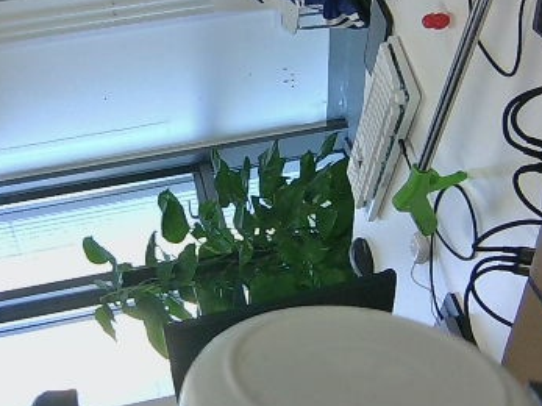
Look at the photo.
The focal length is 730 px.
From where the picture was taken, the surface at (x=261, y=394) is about 0.144 m away.
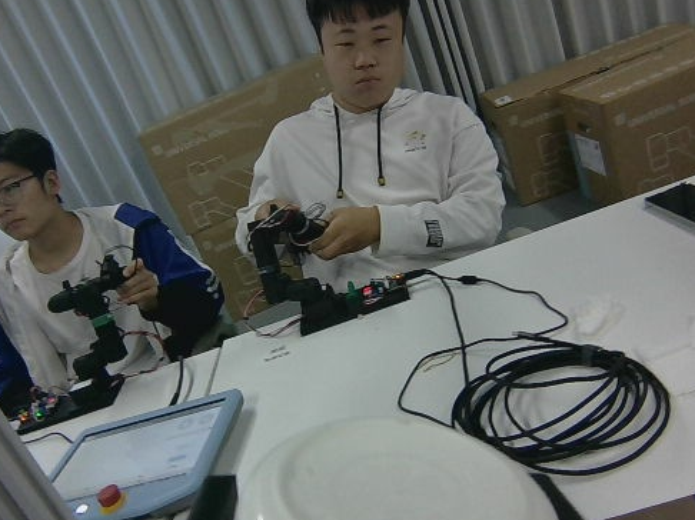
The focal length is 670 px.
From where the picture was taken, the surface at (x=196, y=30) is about 3.134 m away.
